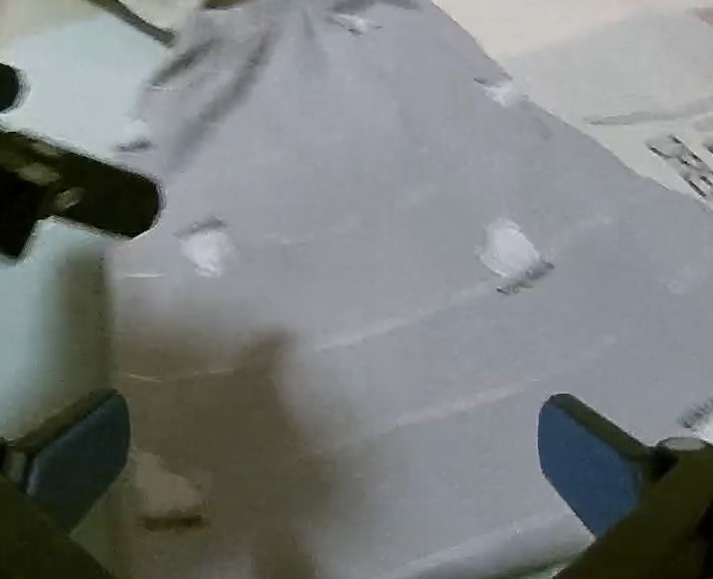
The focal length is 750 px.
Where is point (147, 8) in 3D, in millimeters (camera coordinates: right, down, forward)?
(-126, -168, 419)

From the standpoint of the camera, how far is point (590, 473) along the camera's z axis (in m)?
0.112

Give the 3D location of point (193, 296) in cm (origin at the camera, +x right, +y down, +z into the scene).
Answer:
(-5.7, 0.3, 25.8)

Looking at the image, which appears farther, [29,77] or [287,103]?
[29,77]

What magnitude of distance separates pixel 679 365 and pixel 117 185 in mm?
163

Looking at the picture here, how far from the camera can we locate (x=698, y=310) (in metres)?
0.214

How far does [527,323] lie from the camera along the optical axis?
0.752ft

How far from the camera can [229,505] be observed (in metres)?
0.206

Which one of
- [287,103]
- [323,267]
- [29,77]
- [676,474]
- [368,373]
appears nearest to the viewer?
[676,474]

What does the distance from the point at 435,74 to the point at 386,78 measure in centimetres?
2.2

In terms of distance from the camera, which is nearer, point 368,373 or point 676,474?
point 676,474

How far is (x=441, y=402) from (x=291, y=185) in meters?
0.113

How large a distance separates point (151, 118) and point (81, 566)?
30.6 centimetres

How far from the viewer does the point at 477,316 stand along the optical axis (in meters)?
0.234

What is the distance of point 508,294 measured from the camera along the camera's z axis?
0.778ft

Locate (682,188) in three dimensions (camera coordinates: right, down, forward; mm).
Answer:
(128, -38, 275)

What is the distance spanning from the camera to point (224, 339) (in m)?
0.244

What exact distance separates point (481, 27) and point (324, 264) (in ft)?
0.654

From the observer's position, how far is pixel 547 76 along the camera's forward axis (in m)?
0.342

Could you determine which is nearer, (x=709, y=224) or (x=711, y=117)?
(x=709, y=224)

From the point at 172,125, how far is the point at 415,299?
159mm

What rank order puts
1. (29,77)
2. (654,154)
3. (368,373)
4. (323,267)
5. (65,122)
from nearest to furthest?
(368,373), (323,267), (654,154), (65,122), (29,77)

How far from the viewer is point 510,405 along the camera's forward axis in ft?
0.697
